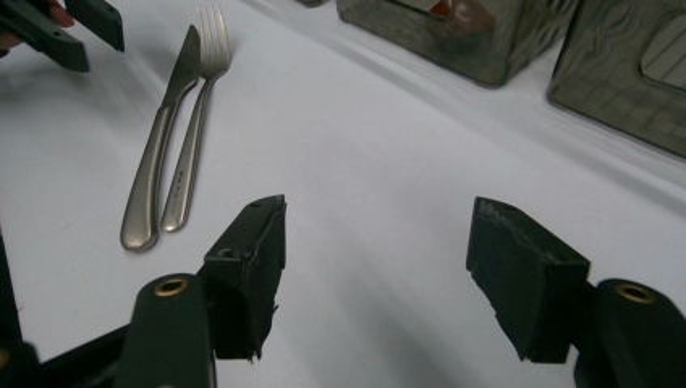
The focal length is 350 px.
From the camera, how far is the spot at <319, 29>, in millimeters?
274mm.
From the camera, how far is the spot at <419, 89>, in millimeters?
214mm.
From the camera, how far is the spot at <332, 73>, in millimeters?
239mm.
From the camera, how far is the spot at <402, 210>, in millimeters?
167mm.
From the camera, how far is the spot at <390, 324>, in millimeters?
138mm.
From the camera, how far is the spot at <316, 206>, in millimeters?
177mm.
